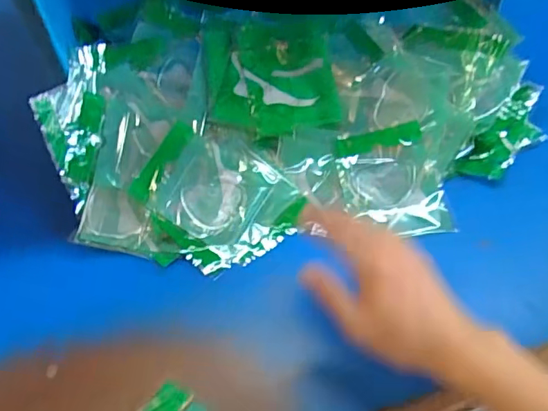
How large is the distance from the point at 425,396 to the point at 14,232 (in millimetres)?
444

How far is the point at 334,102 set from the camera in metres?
0.57

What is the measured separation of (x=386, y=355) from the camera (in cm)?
36.6

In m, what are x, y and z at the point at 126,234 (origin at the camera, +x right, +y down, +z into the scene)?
(-0.156, 0.031, 0.529)

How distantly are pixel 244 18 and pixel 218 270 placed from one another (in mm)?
303

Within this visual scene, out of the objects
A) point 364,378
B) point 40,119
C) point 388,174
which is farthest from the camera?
point 388,174

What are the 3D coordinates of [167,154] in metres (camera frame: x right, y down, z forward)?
(-0.118, -0.056, 0.550)

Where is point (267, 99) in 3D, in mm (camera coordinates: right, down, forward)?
(-7, -120, 568)

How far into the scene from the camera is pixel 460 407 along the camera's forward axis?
403 millimetres

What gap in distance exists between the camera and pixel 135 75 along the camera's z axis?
562 millimetres

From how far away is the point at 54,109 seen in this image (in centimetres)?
50.6

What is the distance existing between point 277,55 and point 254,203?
0.580ft

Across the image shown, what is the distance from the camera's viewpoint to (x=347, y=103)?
0.57 meters

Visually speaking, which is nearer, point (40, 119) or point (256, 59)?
point (40, 119)

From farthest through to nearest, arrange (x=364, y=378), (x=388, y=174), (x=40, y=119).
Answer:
(x=388, y=174) → (x=40, y=119) → (x=364, y=378)

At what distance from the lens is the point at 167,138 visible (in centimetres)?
55.5

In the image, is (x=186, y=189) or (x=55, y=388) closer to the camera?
(x=55, y=388)

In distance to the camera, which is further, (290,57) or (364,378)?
(290,57)

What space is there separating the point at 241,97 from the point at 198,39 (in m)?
0.09

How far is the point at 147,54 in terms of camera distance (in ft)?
1.88

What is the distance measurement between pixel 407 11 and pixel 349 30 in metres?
0.08

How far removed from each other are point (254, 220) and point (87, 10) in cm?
42.8

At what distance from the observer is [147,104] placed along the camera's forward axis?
55.8cm
